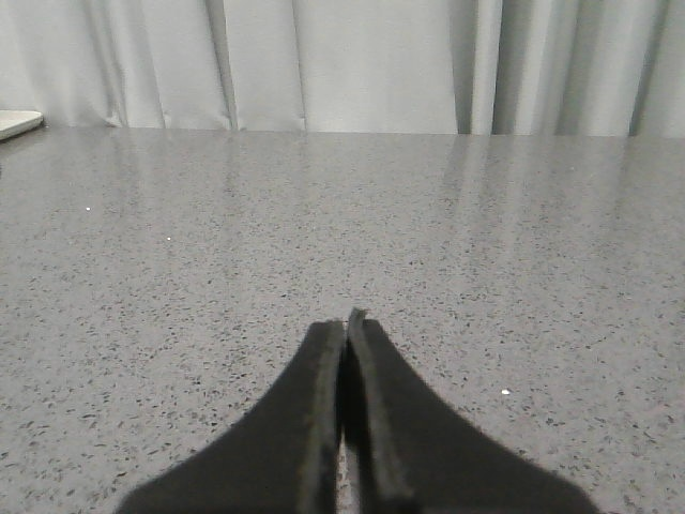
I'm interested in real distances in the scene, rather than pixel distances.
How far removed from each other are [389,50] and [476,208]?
11.43 inches

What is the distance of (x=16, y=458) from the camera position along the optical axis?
195 millimetres

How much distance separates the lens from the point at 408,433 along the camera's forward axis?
0.07m

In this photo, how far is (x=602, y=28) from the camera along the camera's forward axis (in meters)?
0.65

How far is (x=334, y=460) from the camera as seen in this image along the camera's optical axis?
0.08 m

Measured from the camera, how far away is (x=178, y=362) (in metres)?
0.25

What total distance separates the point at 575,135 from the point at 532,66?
102 mm

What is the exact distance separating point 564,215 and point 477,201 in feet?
0.23

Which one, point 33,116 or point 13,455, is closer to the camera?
point 13,455

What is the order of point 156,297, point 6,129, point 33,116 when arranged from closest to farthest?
point 156,297 → point 6,129 → point 33,116

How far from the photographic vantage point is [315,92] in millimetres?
673

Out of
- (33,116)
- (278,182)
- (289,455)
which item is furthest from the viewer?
(33,116)

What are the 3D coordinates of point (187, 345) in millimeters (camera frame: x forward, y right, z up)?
(260, -77, -55)

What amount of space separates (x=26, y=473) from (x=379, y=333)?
15.8 cm

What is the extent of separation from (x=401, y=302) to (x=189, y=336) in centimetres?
11.6

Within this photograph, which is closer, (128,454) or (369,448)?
(369,448)

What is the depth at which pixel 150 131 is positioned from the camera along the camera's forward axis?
674mm

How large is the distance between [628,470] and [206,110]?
23.87 inches

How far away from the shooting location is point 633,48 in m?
0.64

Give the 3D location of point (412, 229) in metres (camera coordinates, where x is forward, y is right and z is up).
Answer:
(0.392, 0.052, 0.003)

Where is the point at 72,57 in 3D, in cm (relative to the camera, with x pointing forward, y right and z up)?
(65.2, -33.4, 21.6)

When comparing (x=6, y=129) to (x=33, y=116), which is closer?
(x=6, y=129)

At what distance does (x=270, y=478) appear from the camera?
0.201ft
